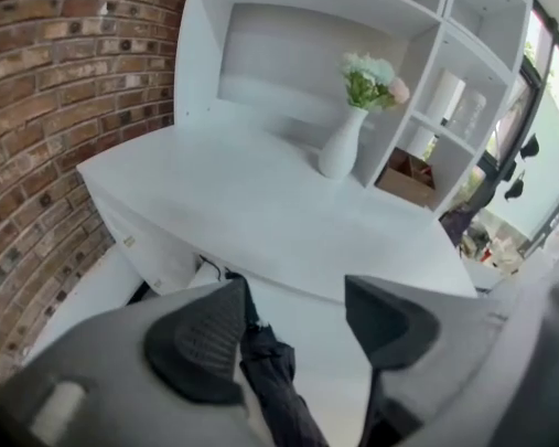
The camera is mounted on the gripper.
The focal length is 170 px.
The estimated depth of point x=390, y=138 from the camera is 34.8 centimeters.
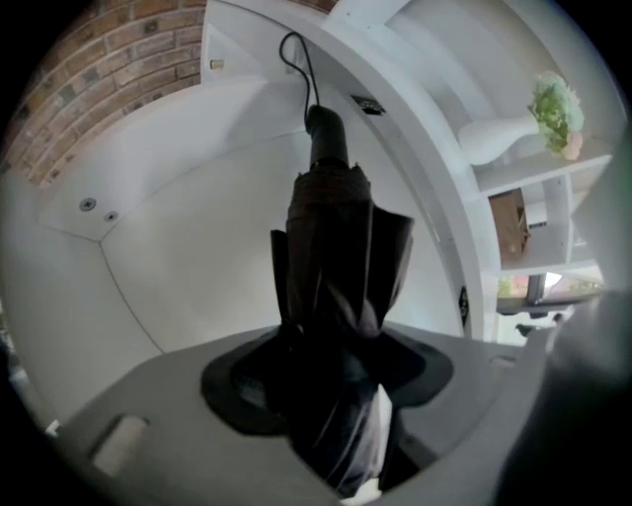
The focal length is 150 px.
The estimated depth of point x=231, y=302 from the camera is 13.2 centimeters.
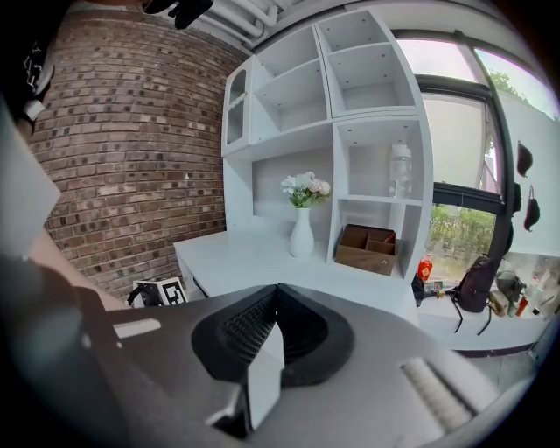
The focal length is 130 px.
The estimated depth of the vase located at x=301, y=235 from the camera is 49.3 centimeters.
